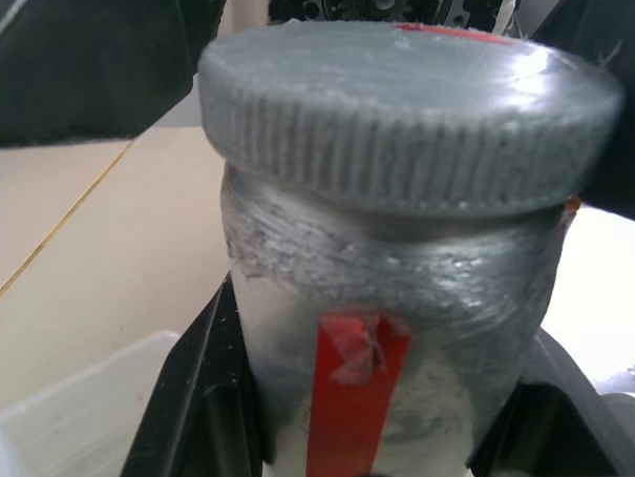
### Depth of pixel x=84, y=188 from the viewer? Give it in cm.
around 45.0 centimeters

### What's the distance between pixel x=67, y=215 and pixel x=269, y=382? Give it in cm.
around 42.3 centimeters

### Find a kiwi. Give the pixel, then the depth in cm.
not in the image

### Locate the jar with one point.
x=395, y=336

